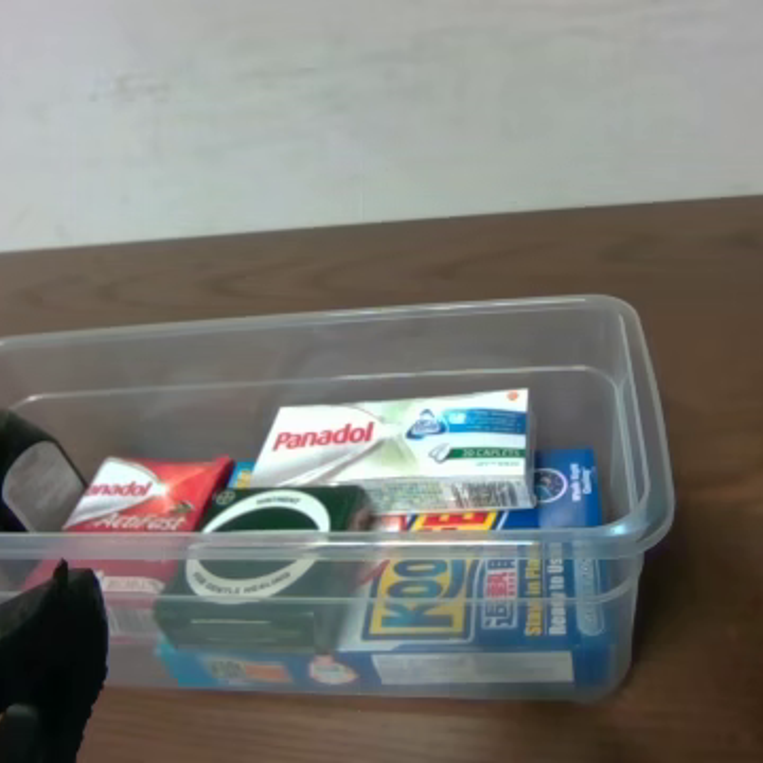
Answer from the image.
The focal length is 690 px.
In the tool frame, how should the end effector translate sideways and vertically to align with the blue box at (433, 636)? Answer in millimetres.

left by 4 mm, then down by 106 mm

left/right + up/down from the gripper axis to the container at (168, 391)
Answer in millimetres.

left by 139 mm, then down by 77 mm

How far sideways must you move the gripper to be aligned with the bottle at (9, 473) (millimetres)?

left by 194 mm

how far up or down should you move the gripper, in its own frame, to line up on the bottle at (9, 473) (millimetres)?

down by 93 mm

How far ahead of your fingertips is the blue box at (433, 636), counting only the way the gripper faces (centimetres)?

10.4 cm

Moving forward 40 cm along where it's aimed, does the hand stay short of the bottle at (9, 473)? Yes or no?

no

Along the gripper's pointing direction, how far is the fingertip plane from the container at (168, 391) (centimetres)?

23.7 cm

